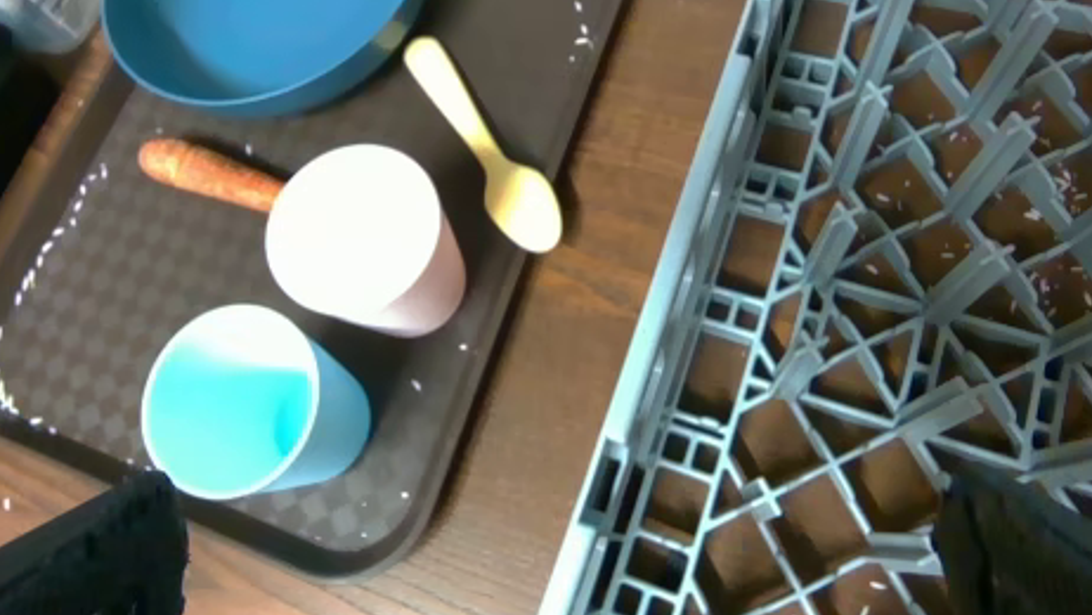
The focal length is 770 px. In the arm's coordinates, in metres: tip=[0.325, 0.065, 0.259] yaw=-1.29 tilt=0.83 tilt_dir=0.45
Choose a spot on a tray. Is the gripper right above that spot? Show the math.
Tray: at (131, 256)
Where the gripper would land: (652, 560)
Error right in the image ≈ -0.290 m
Error up in the image ≈ 0.159 m
Image right, in the arm's axes = (cos(yaw), sin(yaw)) = (cos(-1.29), sin(-1.29)) = (0.277, -0.961)
Image up, in the arm's axes = (-sin(yaw), cos(yaw)) = (0.961, 0.277)
Move = error right × image right + error up × image up = -0.290 × (0.277, -0.961) + 0.159 × (0.961, 0.277) = (0.072, 0.323) m
Goal = tip + move = (0.325, 0.065) + (0.072, 0.323) = (0.397, 0.388) m
Length of the move = √(0.072² + 0.323²) = 0.331 m
Lined up (within 0.02 m)? 0.331 ≥ 0.02, so no
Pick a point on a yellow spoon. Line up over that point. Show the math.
Yellow spoon: at (518, 190)
Where the gripper would land: (652, 560)
Error right in the image ≈ -0.059 m
Error up in the image ≈ 0.173 m
Image right, in the arm's axes = (cos(yaw), sin(yaw)) = (cos(-1.29), sin(-1.29)) = (0.277, -0.961)
Image up, in the arm's axes = (-sin(yaw), cos(yaw)) = (0.961, 0.277)
Move = error right × image right + error up × image up = -0.059 × (0.277, -0.961) + 0.173 × (0.961, 0.277) = (0.150, 0.105) m
Goal = tip + move = (0.325, 0.065) + (0.150, 0.105) = (0.475, 0.170) m
Length of the move = √(0.150² + 0.105²) = 0.183 m
Lined up before moving (within 0.02 m)? 0.183 ≥ 0.02, so no
